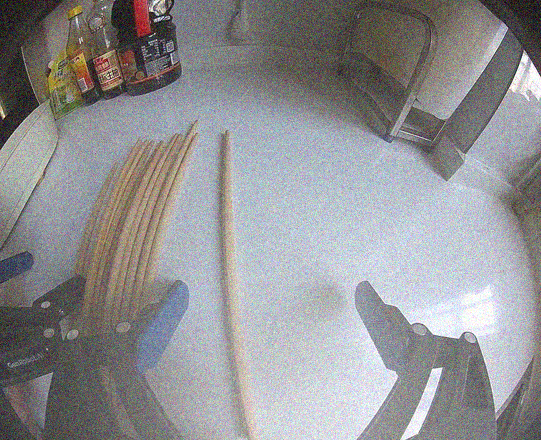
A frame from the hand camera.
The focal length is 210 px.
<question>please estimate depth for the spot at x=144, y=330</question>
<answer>That's 0.063 meters.</answer>
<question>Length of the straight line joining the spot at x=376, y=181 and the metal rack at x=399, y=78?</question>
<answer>About 0.137 meters apart.</answer>
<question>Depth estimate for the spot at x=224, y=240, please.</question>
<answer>Estimated at 0.128 meters.</answer>
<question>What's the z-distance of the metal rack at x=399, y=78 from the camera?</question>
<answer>Depth: 0.153 meters.</answer>
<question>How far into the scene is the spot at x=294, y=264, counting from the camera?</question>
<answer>The spot at x=294, y=264 sits about 0.126 meters away.</answer>
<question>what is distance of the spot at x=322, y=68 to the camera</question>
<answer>About 0.291 meters from the camera.</answer>
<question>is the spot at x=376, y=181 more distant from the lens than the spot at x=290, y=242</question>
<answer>yep</answer>
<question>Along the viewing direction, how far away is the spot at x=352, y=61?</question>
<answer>0.267 meters.</answer>
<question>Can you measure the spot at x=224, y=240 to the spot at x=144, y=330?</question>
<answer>About 0.076 meters apart.</answer>
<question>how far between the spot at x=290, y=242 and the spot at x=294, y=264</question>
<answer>approx 0.015 meters</answer>
